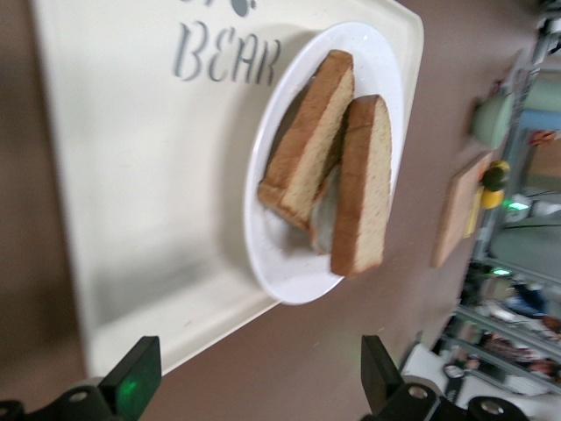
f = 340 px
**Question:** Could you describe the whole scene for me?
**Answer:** Two thick slices of bread rest on a white oval plate, which overlaps a large cream tray with lettering on it. The tray sits on a brown tabletop, and black gripper fingers show at the bottom edge. Off to the right are a wooden board, some yellow and dark green items, and cluttered metal shelving.

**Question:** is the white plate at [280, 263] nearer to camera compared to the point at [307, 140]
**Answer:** No

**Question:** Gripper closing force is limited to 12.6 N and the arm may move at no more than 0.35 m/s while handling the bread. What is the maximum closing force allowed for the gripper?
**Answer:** The gripper's closing force is limited to 12.6 N.

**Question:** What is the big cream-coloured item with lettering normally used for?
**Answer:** Carrying or serving food

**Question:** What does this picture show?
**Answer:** A gripper's view of a brown table where two pieces of bread lie on a white dish beside a large cream tray.

